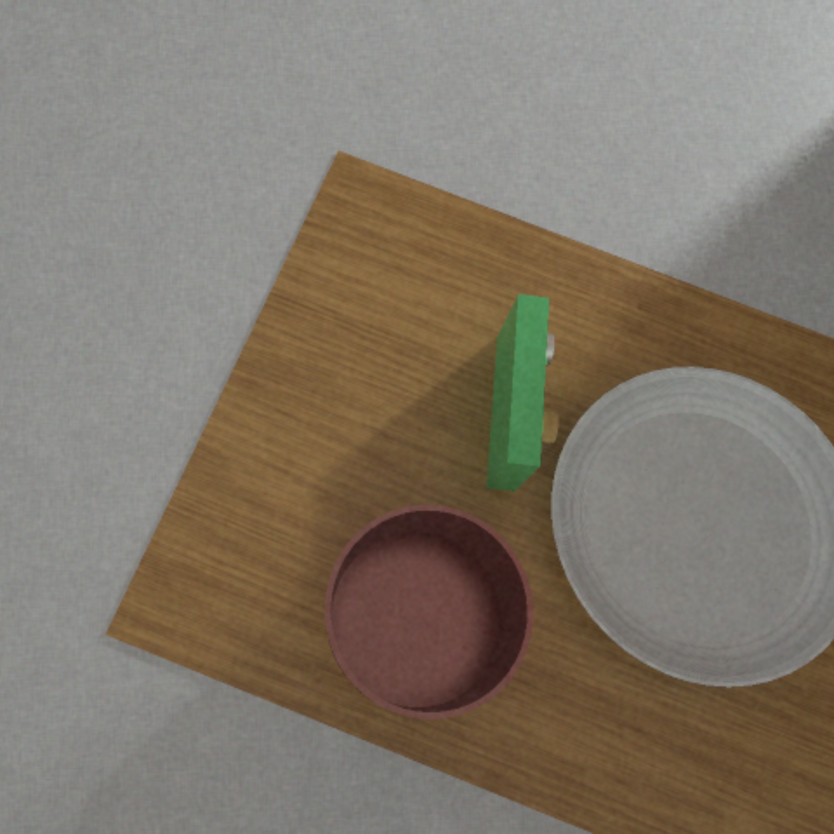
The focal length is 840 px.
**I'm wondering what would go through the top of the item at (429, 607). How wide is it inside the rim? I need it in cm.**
11.3

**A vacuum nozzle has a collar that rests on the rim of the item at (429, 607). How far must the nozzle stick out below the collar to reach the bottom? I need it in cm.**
7.4

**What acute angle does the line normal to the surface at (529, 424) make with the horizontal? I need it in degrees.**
90

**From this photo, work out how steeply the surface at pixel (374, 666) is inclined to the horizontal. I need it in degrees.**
0

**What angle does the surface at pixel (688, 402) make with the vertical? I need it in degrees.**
59

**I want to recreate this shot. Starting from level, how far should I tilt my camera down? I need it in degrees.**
72

